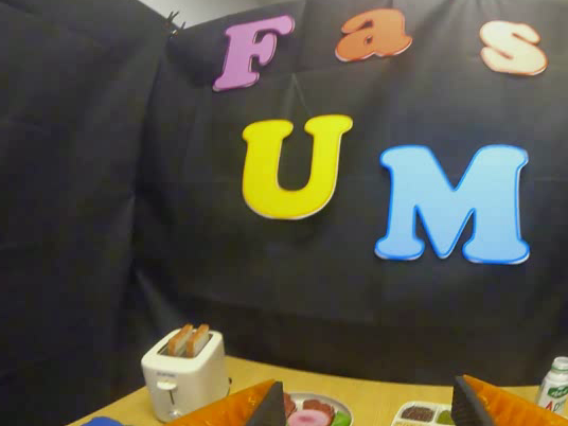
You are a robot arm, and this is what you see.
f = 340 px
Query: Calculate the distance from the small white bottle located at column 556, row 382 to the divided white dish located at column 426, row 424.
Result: About 26.0 cm apart.
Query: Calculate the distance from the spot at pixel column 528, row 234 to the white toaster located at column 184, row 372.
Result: About 73.8 cm apart.
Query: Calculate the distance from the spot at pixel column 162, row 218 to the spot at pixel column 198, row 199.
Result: About 13.6 cm apart.
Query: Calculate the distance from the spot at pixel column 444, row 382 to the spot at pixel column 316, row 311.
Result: About 36.3 cm apart.
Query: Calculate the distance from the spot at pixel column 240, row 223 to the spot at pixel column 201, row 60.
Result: About 58.9 cm apart.
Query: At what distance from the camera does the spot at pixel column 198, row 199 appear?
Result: 88.3 cm, roughly.
